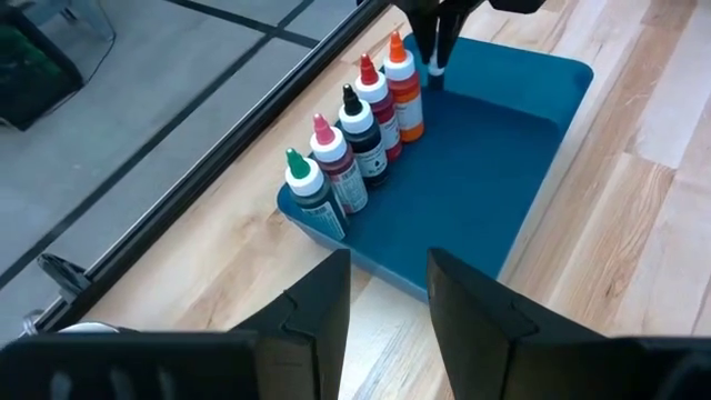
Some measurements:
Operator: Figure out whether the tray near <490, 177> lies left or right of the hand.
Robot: right
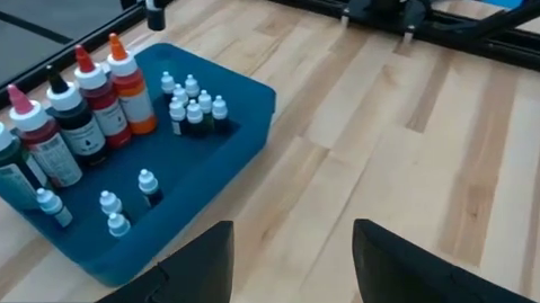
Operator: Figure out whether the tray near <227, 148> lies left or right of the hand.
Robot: left
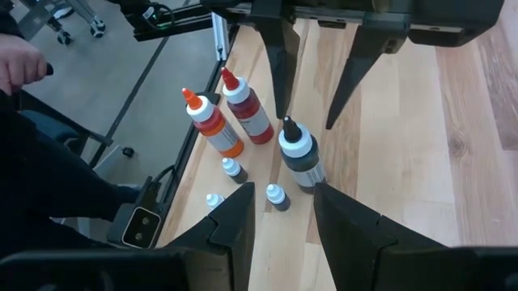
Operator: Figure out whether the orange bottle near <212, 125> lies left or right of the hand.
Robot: left
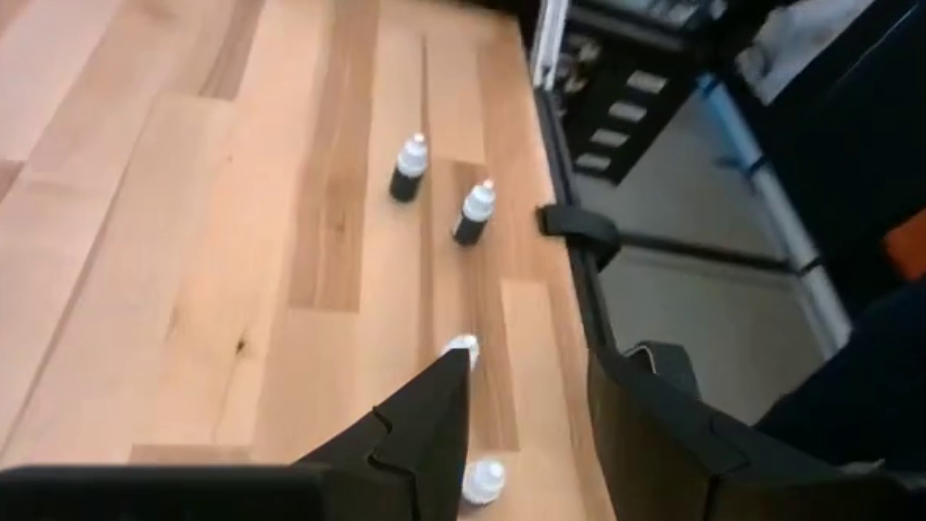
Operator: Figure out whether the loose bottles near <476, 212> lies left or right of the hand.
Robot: left
